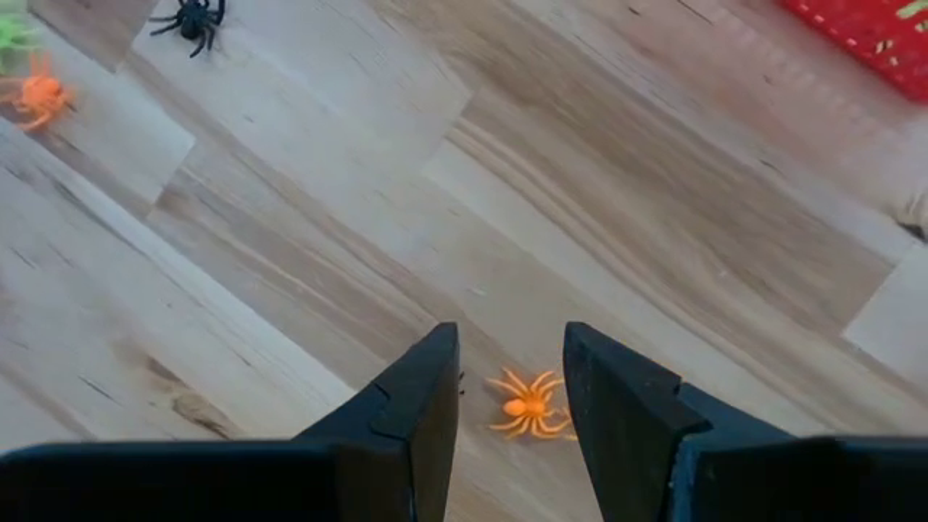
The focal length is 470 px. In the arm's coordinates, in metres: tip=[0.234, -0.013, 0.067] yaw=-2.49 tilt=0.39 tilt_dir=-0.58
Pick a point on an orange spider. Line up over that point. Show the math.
Orange spider: at (44, 96)
Where the gripper would land: (528, 311)
Error right in the image ≈ -0.212 m
Error up in the image ≈ 0.093 m
Image right, in the arm's axes = (cos(yaw), sin(yaw)) = (cos(-2.49), sin(-2.49)) = (-0.795, -0.606)
Image up, in the arm's axes = (-sin(yaw), cos(yaw)) = (0.606, -0.795)
Move = error right × image right + error up × image up = -0.212 × (-0.795, -0.606) + 0.093 × (0.606, -0.795) = (0.225, 0.055) m
Goal = tip + move = (0.234, -0.013) + (0.225, 0.055) = (0.459, 0.042) m
Length of the move = √(0.225² + 0.055²) = 0.232 m
Lined up before moving (within 0.02 m)? 0.232 ≥ 0.02, so no
